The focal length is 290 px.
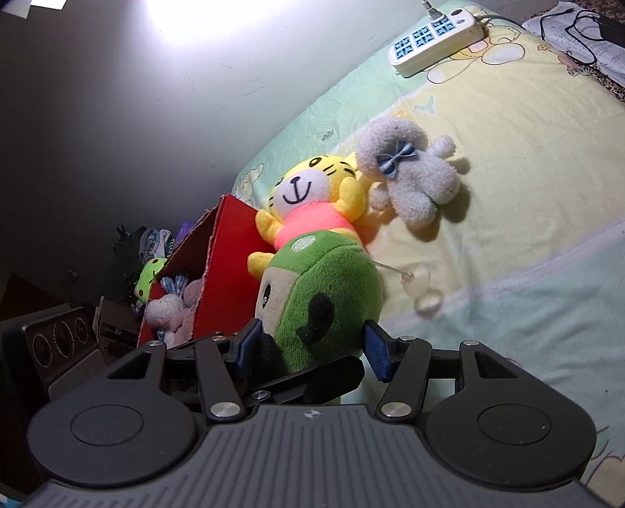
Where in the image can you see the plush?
(320, 296)

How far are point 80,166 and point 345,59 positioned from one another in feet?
3.11

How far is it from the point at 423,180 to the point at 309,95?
1.662 feet

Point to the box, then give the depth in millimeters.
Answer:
(230,274), 302 millimeters

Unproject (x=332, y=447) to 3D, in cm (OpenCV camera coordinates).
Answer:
(0.3, 3.6, 4.6)

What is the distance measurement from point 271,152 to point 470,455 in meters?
0.72

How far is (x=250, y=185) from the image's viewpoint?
682 millimetres

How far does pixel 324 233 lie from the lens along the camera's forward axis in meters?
0.14

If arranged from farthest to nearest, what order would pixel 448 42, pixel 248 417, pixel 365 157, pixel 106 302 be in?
pixel 106 302, pixel 448 42, pixel 365 157, pixel 248 417

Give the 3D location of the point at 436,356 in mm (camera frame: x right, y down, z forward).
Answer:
(41, 34, 88)

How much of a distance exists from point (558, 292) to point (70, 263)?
206.5cm

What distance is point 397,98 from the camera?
0.39 metres

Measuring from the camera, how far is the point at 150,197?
91.6 centimetres

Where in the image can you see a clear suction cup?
[420,280]

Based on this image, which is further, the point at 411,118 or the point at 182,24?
the point at 182,24

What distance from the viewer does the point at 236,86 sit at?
604 millimetres

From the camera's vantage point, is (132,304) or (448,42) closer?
(448,42)

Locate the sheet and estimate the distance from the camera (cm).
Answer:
[527, 157], 20.1 cm

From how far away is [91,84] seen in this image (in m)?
0.52

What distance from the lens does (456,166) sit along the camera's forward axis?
26.4 centimetres

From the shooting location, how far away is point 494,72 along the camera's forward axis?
0.26 meters
